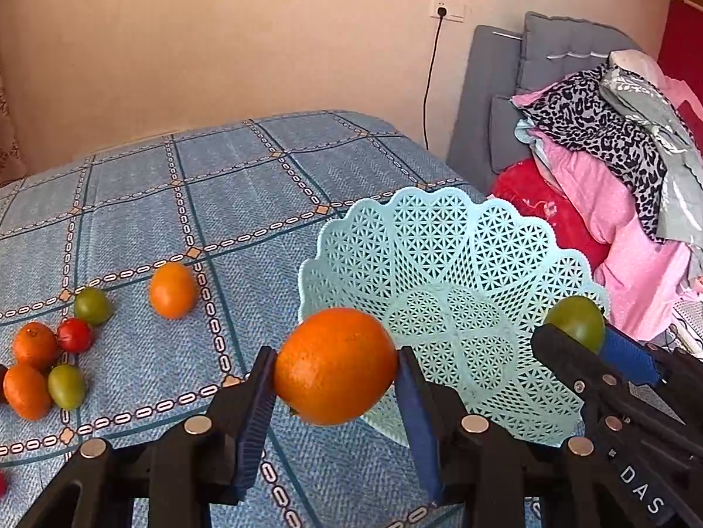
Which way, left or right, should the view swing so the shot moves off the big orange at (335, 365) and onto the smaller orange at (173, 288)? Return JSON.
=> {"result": "left"}
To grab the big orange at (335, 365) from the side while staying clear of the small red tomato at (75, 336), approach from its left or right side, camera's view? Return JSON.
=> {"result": "right"}
